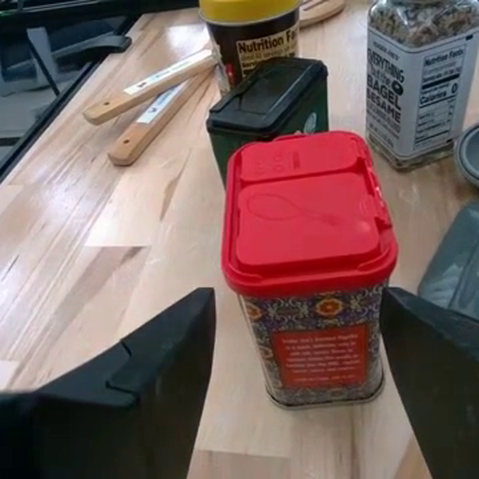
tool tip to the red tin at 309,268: 1.2 cm
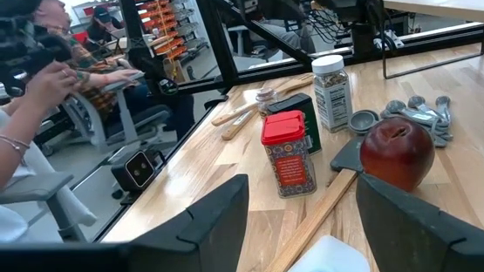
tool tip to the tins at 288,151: 19.1 cm
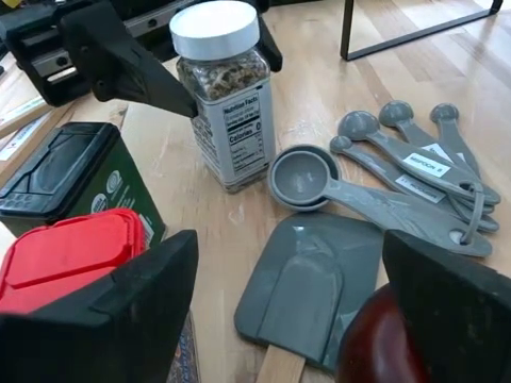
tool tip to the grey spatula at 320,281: 7.7 cm
